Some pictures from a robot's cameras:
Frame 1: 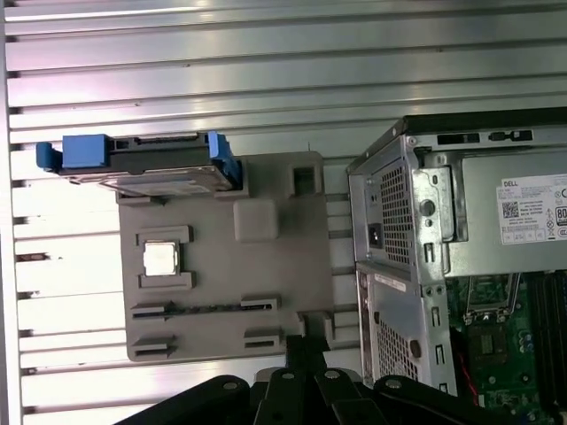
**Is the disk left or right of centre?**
left

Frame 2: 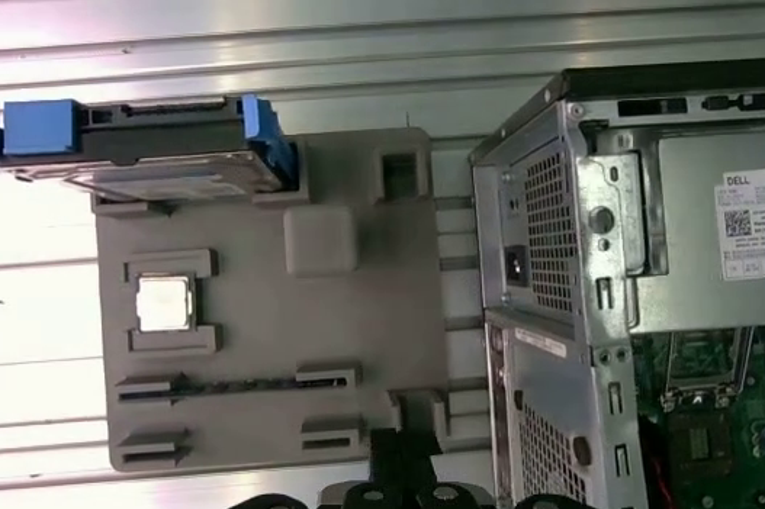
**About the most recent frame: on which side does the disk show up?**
left

